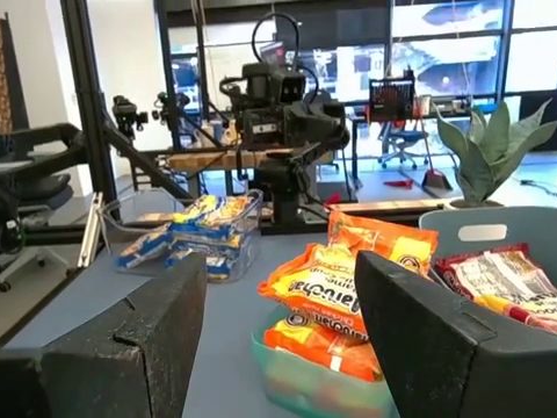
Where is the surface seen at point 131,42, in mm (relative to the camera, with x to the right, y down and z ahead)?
(-1388, -1573, 3459)

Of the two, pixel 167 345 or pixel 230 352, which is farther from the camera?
pixel 230 352

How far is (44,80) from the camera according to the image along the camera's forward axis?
9.588 feet

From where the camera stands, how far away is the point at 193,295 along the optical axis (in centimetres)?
8.6

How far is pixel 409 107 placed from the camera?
12.769ft

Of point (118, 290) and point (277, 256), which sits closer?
point (118, 290)

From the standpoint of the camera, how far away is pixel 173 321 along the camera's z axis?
0.07 m

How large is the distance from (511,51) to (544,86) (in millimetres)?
511

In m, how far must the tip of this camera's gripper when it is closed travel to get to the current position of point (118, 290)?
0.54

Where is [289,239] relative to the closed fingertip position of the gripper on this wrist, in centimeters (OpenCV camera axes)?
(1.7, 4.0, 60.8)

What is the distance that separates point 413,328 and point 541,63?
5.02 meters

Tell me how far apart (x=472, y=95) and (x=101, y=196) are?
432.9 cm

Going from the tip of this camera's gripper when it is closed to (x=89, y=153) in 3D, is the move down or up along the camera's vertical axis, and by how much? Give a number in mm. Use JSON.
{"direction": "up", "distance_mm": 123}

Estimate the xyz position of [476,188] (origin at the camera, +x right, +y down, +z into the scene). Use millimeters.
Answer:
(307, -32, 608)

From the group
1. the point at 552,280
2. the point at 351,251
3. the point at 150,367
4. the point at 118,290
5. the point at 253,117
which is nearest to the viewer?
the point at 150,367

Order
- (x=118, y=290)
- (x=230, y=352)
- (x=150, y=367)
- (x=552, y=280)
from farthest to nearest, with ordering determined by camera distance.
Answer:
(x=118, y=290) > (x=552, y=280) > (x=230, y=352) > (x=150, y=367)

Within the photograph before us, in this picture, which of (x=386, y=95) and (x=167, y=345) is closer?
(x=167, y=345)

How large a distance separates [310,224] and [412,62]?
12.714ft

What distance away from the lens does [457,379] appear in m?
0.07

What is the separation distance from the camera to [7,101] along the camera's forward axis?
274.7 cm

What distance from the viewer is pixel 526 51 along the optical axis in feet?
13.20

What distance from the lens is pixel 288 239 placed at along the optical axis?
28.27 inches

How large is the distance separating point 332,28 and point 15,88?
298.5 centimetres

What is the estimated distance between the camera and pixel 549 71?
13.296 ft

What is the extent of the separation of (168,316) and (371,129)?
4.16 metres

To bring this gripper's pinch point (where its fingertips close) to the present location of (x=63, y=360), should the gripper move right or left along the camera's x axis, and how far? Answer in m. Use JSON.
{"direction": "left", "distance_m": 0.026}

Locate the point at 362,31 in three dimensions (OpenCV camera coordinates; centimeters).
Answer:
(86.1, -182.1, 392.9)
